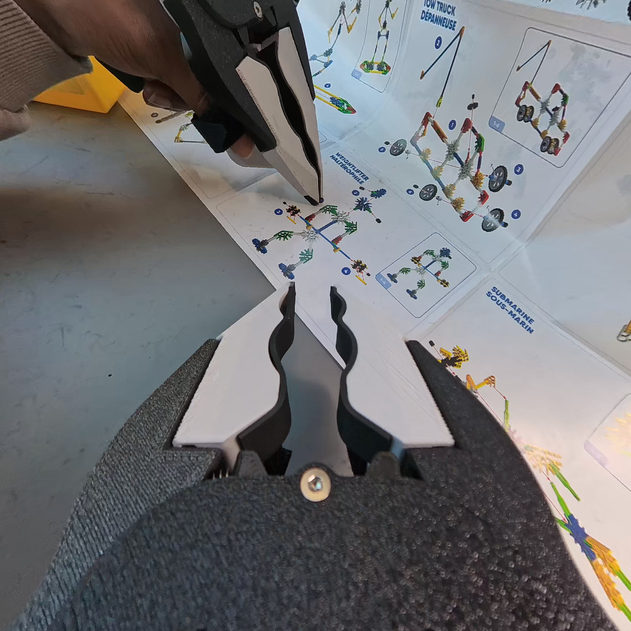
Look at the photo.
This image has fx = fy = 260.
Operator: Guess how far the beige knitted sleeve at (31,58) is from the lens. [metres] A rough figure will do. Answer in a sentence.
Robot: From where the picture was taken, the beige knitted sleeve at (31,58) is about 0.15 m away.
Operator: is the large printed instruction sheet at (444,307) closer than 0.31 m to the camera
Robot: yes
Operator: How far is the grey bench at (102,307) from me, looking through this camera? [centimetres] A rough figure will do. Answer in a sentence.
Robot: The grey bench at (102,307) is at a depth of 18 cm.
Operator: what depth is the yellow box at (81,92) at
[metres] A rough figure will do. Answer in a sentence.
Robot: In this image, the depth of the yellow box at (81,92) is roughly 0.23 m.
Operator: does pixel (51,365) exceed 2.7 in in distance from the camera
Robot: yes
